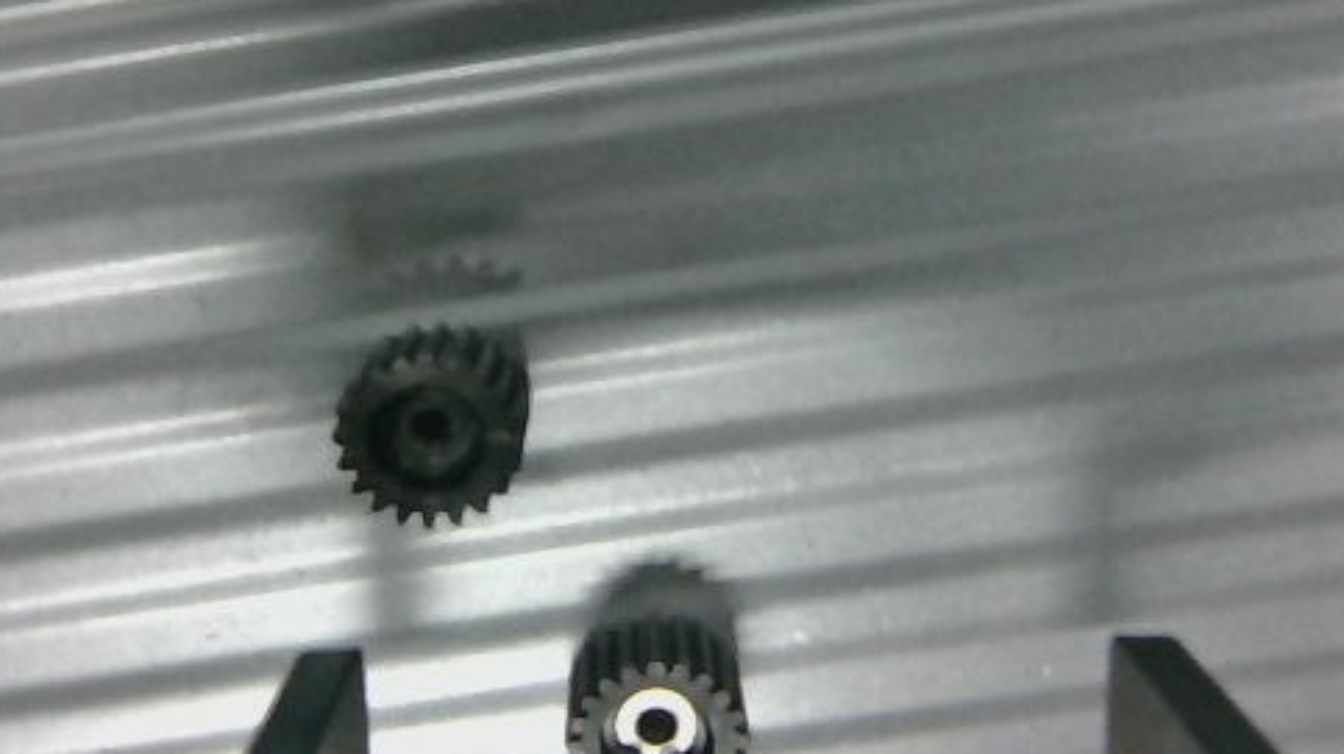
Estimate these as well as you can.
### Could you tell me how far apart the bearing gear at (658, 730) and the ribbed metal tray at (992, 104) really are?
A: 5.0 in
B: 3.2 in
B

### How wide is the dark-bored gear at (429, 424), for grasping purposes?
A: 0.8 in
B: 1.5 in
A

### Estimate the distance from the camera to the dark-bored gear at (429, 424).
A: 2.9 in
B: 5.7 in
B

